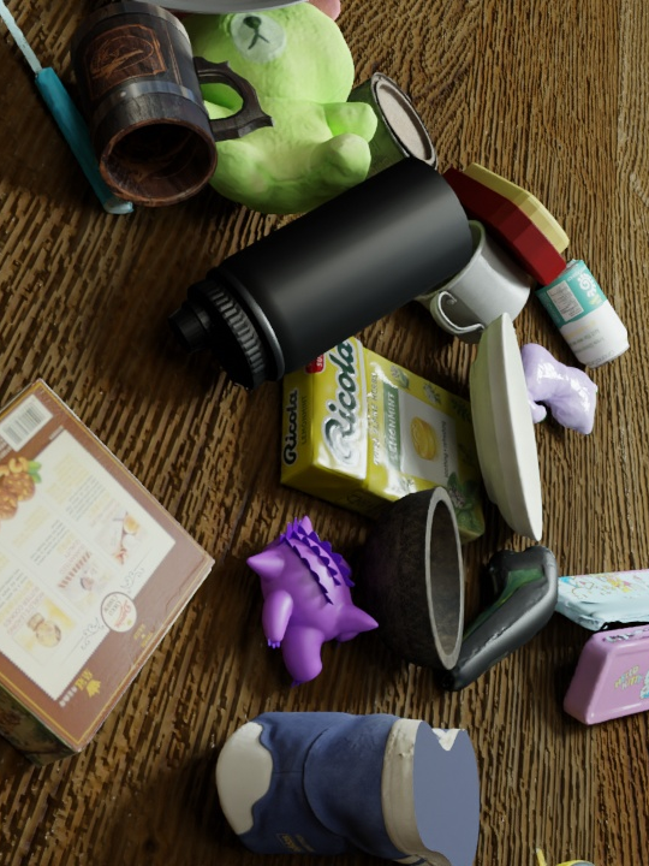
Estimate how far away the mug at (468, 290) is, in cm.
92.0
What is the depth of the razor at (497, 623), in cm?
82.3
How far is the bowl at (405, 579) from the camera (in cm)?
74.4
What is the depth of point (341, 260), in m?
0.691
